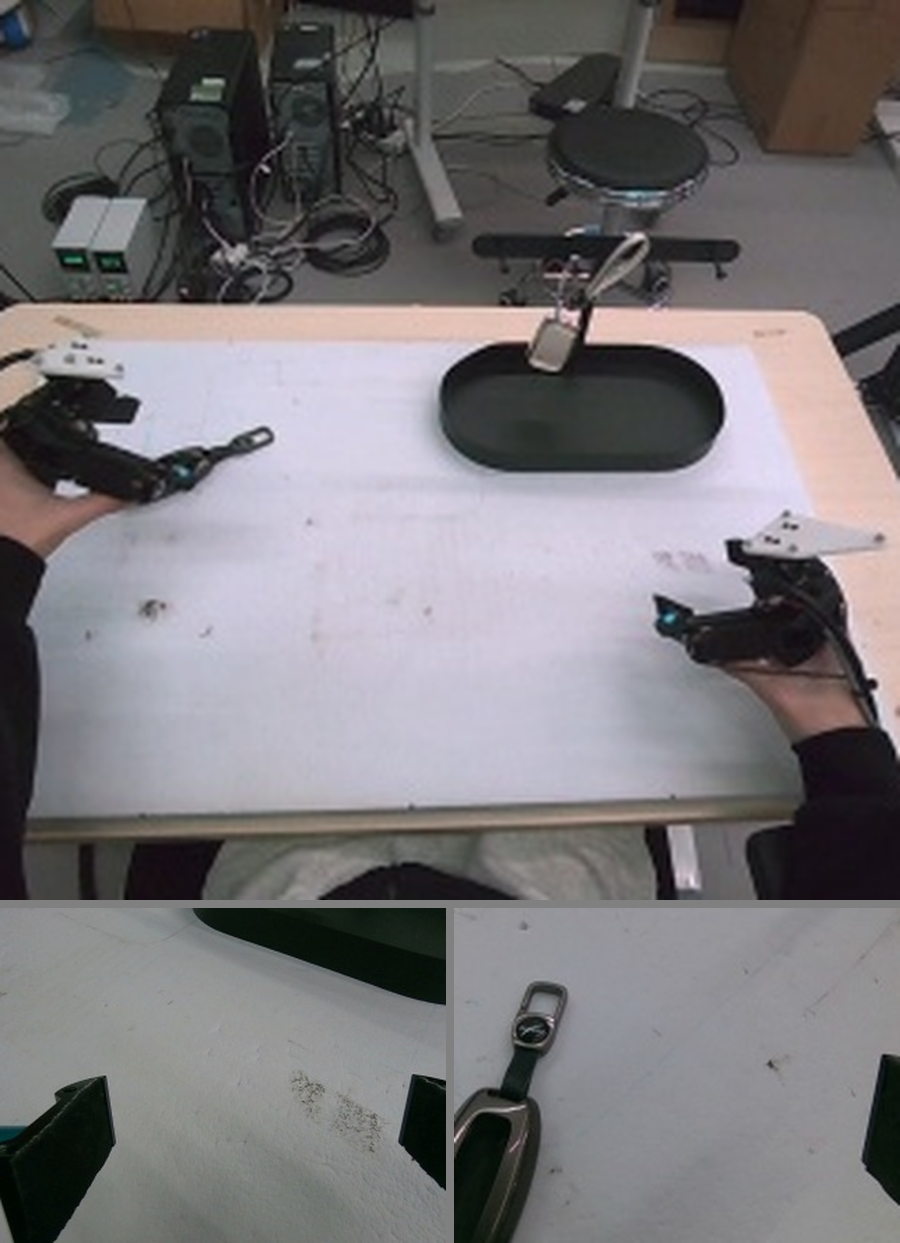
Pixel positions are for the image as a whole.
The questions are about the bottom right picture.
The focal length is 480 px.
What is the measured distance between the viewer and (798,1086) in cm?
24.0

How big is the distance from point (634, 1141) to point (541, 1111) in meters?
0.044

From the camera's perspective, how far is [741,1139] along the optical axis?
0.222 m

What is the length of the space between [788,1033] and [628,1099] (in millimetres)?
90

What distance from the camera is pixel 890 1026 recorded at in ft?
0.869

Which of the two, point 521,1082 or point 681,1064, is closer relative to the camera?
point 521,1082

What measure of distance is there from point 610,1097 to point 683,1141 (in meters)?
0.038

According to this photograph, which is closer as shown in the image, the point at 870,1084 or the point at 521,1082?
the point at 521,1082

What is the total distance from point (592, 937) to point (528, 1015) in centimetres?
6.7

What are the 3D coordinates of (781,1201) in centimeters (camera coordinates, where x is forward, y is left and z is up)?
(21.2, -4.2, -5.2)

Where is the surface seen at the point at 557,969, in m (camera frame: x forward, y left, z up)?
(0.251, 0.065, 0.058)

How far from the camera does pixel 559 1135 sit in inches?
8.22

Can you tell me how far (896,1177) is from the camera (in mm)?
99

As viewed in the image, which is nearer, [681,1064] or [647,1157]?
[647,1157]

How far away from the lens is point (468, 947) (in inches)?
9.78

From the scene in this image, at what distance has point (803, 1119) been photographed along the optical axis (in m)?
0.232

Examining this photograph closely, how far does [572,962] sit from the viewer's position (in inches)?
10.01

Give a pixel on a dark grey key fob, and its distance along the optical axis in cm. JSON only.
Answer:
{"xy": [470, 1208], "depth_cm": 17.4}
